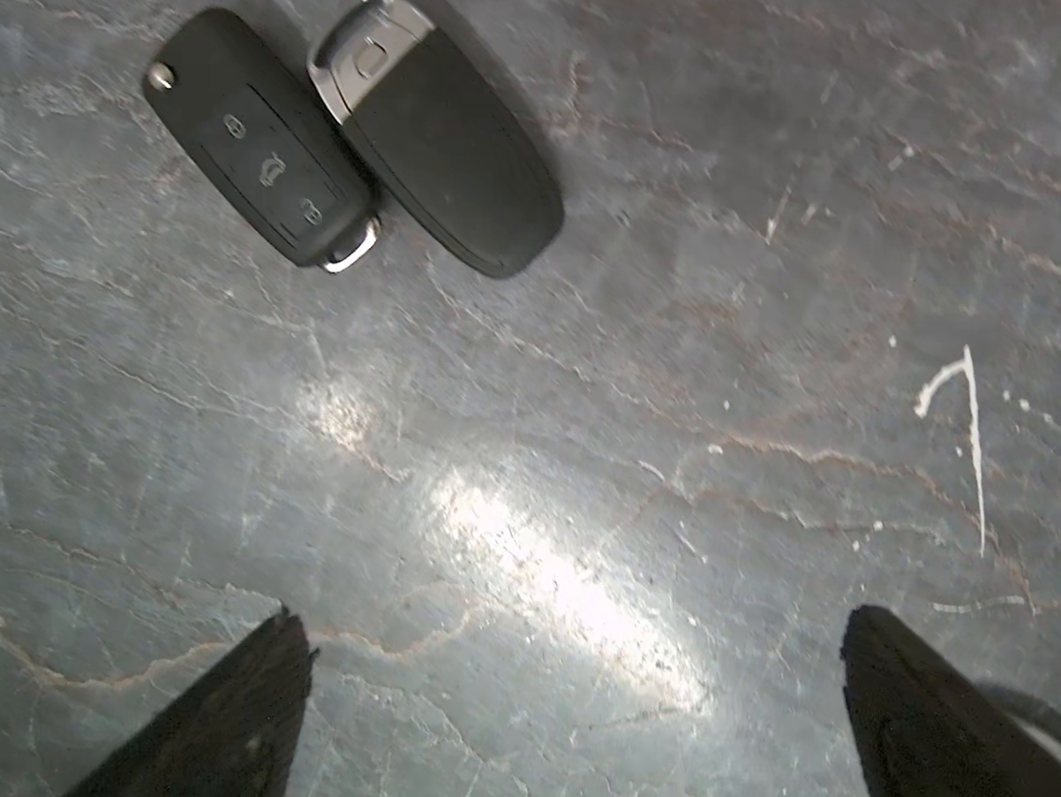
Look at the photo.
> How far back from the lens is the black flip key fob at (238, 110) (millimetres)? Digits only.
154
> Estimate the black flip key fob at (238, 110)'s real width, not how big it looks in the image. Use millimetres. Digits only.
35
